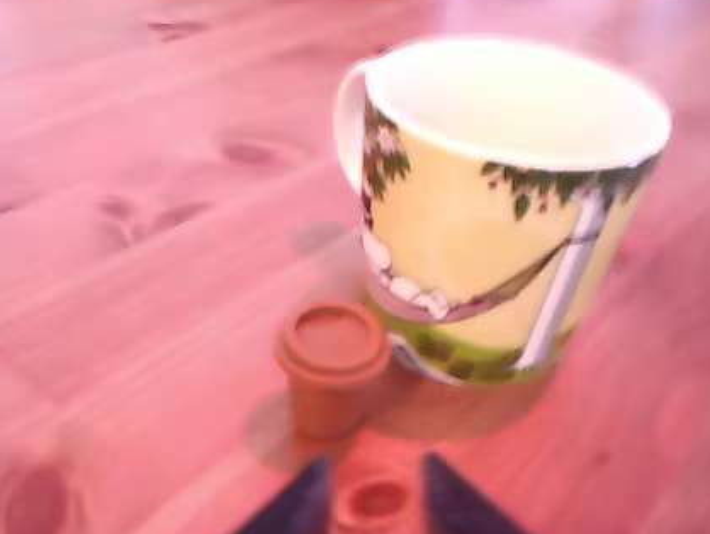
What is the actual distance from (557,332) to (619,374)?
34 mm

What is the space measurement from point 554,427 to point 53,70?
0.30 meters

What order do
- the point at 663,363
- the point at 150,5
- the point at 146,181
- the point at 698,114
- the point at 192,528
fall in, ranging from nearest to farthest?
the point at 192,528 < the point at 663,363 < the point at 146,181 < the point at 698,114 < the point at 150,5

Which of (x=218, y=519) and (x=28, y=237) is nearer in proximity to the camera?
(x=218, y=519)

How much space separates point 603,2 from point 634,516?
45.7cm

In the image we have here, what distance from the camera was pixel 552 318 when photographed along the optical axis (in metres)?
0.22

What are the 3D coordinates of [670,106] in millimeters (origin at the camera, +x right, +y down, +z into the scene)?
(171, -87, 425)

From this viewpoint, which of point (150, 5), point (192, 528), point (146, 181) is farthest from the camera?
point (150, 5)

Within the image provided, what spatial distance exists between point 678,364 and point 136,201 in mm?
204

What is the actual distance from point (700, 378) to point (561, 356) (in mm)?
45

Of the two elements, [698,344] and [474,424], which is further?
[698,344]

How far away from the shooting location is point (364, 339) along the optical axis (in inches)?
7.94

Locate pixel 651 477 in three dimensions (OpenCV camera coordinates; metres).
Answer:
(0.082, 0.058, 0.212)

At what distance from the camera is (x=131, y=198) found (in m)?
0.30

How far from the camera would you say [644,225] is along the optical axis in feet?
1.05

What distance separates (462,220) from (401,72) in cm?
6.0

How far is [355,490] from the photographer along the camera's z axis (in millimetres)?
198

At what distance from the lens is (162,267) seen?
0.27 metres

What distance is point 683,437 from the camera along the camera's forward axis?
0.739ft

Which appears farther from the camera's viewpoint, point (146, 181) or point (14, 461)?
point (146, 181)

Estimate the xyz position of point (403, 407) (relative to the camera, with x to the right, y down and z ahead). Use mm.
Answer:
(14, 41, 224)

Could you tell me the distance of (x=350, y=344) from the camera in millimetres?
200

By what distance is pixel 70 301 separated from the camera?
0.808 feet
